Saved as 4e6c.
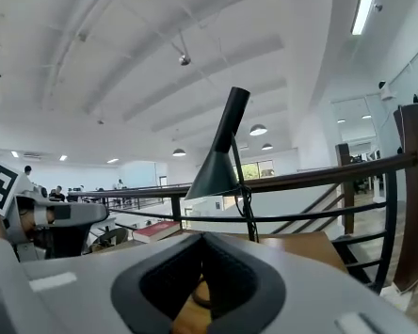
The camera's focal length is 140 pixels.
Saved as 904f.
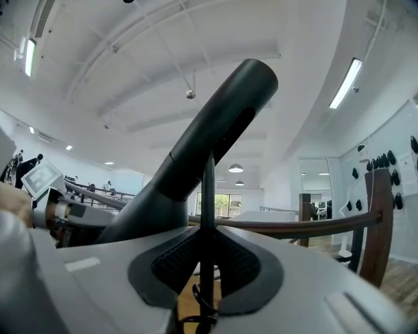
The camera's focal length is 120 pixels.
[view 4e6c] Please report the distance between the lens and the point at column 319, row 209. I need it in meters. 1.83 m.
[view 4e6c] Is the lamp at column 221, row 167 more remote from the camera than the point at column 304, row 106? No.
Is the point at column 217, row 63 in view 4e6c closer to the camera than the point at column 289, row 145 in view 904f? No.
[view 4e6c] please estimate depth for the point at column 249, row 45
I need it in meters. 2.74 m.
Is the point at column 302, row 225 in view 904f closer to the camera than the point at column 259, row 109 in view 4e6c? Yes.
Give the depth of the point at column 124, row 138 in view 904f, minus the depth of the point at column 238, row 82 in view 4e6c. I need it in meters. 0.89 m.
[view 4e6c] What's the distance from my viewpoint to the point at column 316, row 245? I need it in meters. 0.53 m.
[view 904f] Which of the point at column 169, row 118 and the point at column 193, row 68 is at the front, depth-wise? The point at column 193, row 68.
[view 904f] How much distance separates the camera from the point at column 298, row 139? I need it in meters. 1.82 m.
